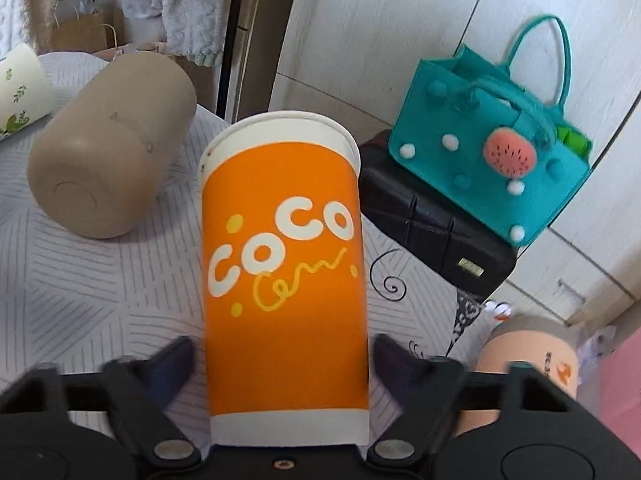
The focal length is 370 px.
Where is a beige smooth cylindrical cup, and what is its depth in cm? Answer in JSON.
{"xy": [98, 162], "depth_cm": 15.1}
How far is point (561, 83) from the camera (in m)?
0.47
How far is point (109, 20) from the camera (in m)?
1.09
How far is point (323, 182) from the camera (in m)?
0.15
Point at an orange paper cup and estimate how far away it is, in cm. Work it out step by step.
Position in the image: (279, 189)
Endpoints: (204, 282), (362, 276)
Size in pixels = √((362 − 204)² + (282 − 276)²) = 158 px
Physical size ≈ 6.1 cm
Distance from the camera = focal length × physical size / size in pixels = 370 × 6.1 / 158 = 14.3 cm
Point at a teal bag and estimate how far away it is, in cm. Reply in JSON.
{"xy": [471, 133], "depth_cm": 46.8}
